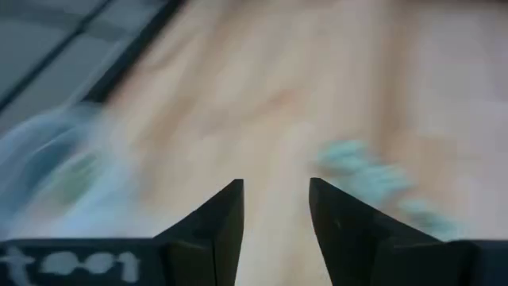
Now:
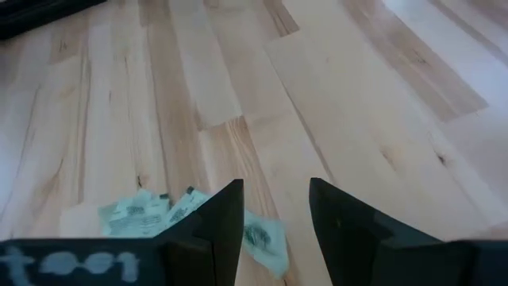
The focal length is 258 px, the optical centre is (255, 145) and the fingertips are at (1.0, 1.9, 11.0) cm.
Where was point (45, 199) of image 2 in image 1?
[273, 107]
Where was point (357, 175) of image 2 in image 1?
out of view
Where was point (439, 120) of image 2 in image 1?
out of view
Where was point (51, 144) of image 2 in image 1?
[284, 71]
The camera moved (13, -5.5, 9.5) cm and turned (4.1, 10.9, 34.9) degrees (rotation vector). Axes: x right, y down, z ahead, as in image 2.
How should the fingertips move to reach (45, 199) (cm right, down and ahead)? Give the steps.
Same point in image 1: (273, 107)
Lens distortion: small
Without the rotation = (273, 107) rotated by (-4.1, -10.9, -34.9) degrees = (207, 135)
Disparity in x = 207 - 45 = 162 px
Pixels from centre = 207 - 255 = -48 px
Depth = (focal length * move right - pixels from centre * move ahead) / disparity = (258 * 13 - (-48) * 9.5) / 162 = (3354 - (-456)) / 162 = 3810 / 162 = 23.5 cm
Right of the camera ~ -19.4 cm
Down from the camera ~ 4.9 cm
Offset = (right, down, depth) - fingertips = (-19.4, 4.9, 23.5) - (1.0, 1.9, 11.0) = (-20.4, 3.0, 12.5) cm
Between the fingers? no
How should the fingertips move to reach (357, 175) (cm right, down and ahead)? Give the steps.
Same point in image 1: out of view, so can't triangulate
Depth by eye ~ 18.5 cm
Right of the camera = (x - centre x) * depth / focal length = (357 - 255) * 18.5 / 258 = 7.3 cm
Down from the camera = (y - centre y) * depth / focal length = (175 - 145) * 18.5 / 258 = 2.2 cm
Offset = (right, down, depth) - fingertips = (7.3, 2.2, 18.5) - (1.0, 1.9, 11.0) = (6.3, 0.3, 7.5) cm
Between the fingers? no
